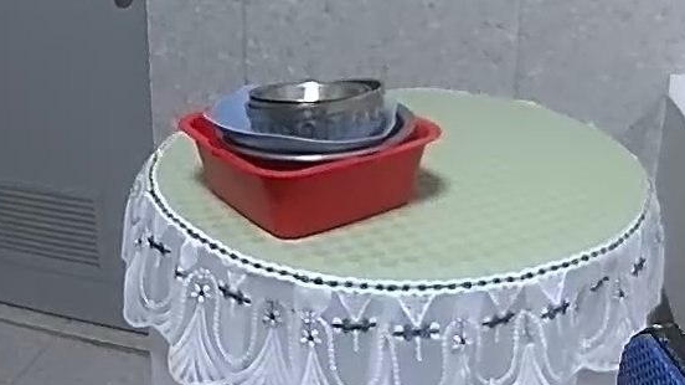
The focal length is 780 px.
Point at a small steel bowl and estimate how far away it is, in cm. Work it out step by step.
Position in the image: (288, 106)
Opposite edges: (250, 113), (387, 106)
Apparent size = √((387 − 250)² + (113 − 106)²) = 137 px
Actual size ≈ 16.0 cm
Distance from the camera = focal length × actual size ÷ apparent size = 780 × 16.0 ÷ 137 = 91.1 cm
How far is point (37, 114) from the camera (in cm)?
202.9
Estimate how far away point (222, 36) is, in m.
1.808
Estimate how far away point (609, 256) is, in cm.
74.7
